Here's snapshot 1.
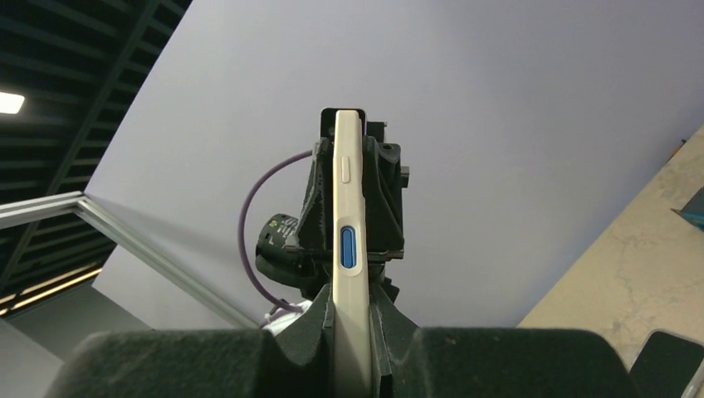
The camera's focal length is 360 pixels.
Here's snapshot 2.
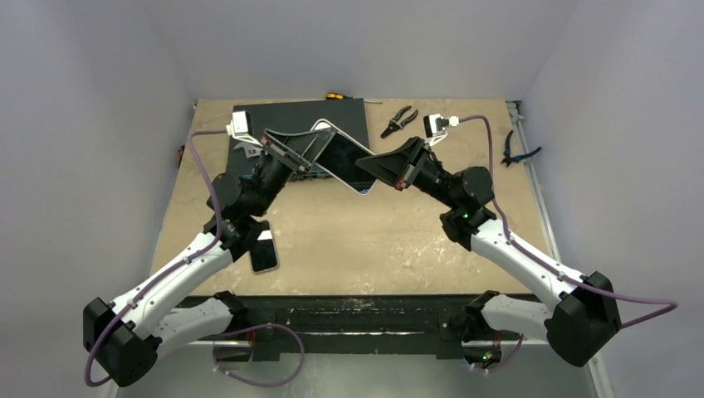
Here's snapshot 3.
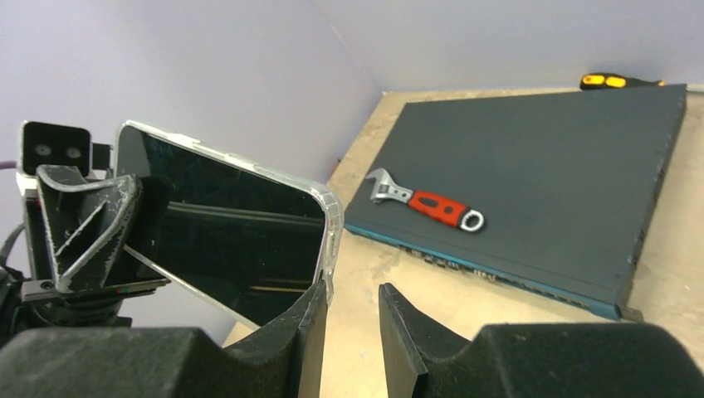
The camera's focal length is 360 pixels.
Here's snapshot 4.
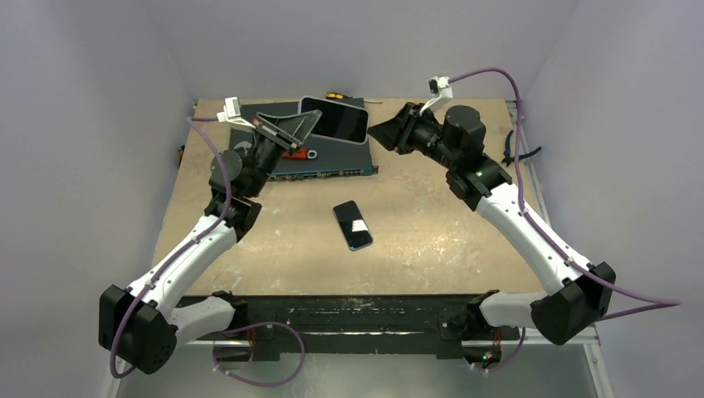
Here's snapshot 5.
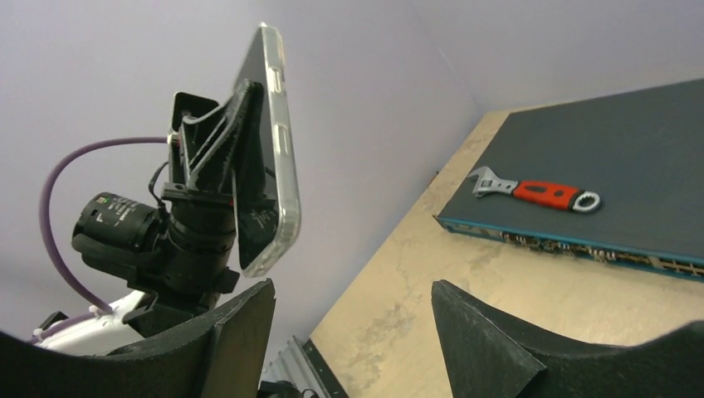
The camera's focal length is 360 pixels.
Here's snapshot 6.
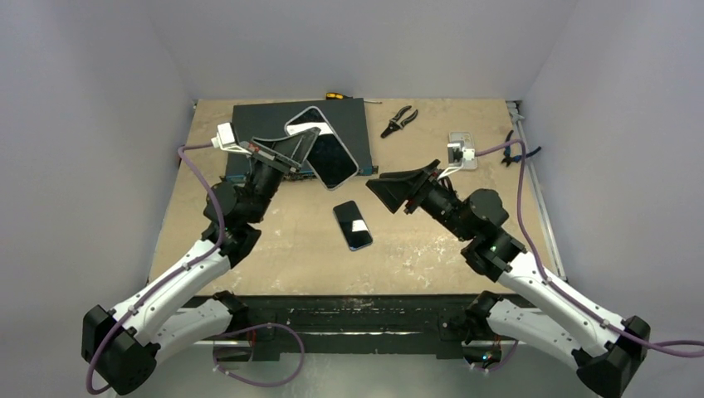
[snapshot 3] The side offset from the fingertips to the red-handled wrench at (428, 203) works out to 108 mm right.
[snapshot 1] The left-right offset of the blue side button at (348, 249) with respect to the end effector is 1 mm left.
